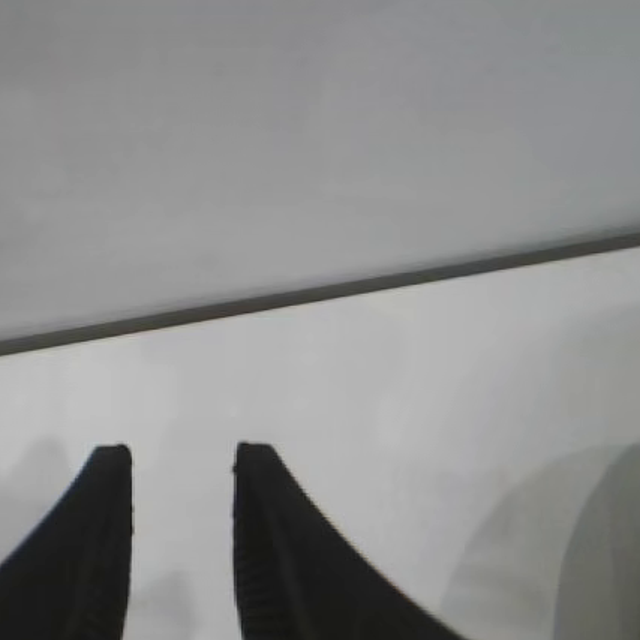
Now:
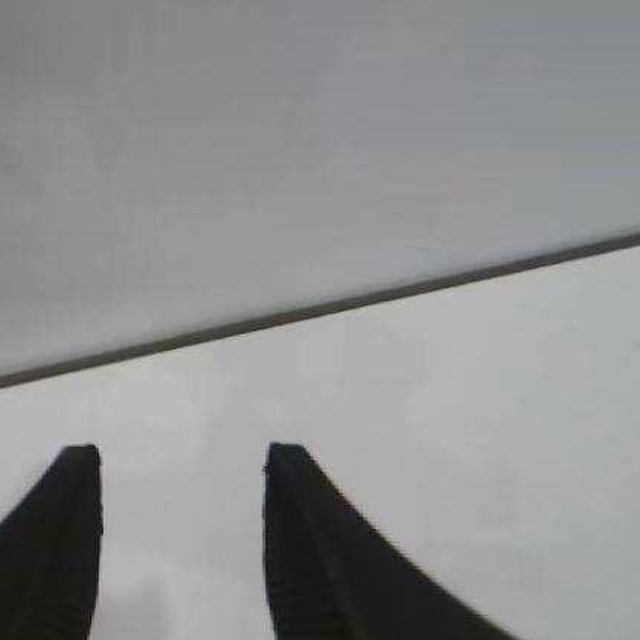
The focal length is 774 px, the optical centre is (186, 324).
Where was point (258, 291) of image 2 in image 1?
[244, 263]
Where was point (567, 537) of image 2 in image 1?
[580, 572]
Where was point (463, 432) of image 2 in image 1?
[471, 444]
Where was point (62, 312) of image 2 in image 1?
[1, 270]
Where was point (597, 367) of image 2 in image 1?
[619, 378]
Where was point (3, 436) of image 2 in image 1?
out of view
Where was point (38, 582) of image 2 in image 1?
on the gripper
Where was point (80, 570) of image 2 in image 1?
on the gripper
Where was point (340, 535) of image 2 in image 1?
on the gripper
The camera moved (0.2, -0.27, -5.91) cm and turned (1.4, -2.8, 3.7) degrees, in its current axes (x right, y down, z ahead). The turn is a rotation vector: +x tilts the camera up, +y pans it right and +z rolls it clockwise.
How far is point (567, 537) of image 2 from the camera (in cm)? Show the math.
Match in image 1: (580, 572)
Lens distortion: small
Corrected for the turn = (580, 572) rotated by (-1.4, 2.8, -3.7) degrees = (649, 572)
Parallax in x = 649 - 567 = 82 px
Pixels from centre = 649 - 186 = 463 px
Depth = (focal length * move right - pixels from centre * move ahead) / parallax = (774 * 0.2 - 463 * (-5.91)) / 82 = (154.8 - (-2736.33)) / 82 = 2891.13 / 82 = 35.3 cm
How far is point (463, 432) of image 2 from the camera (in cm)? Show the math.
Match in image 1: (471, 444)
Lens distortion: small
Corrected for the turn = (471, 444) rotated by (-1.4, 2.8, -3.7) degrees = (524, 446)
Parallax in x = 524 - 463 = 61 px
Pixels from centre = 524 - 186 = 338 px
Depth = (focal length * move right - pixels from centre * move ahead) / parallax = (774 * 0.2 - 338 * (-5.91)) / 61 = (154.8 - (-1997.58)) / 61 = 2152.38 / 61 = 35.3 cm
